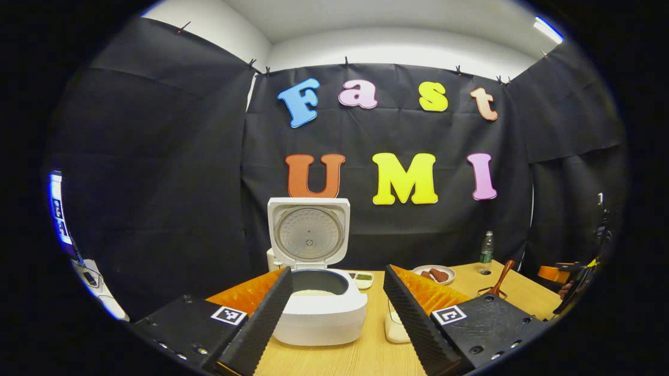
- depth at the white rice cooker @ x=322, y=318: 25.9 centimetres.
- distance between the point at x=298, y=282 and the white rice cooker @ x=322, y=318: 26.9 centimetres.
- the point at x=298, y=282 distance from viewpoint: 50.6 centimetres.
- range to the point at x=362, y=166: 93.3 centimetres.
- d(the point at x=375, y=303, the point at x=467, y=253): 65.1 centimetres.
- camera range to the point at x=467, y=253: 79.2 centimetres.
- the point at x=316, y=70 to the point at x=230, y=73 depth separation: 20.6 centimetres.
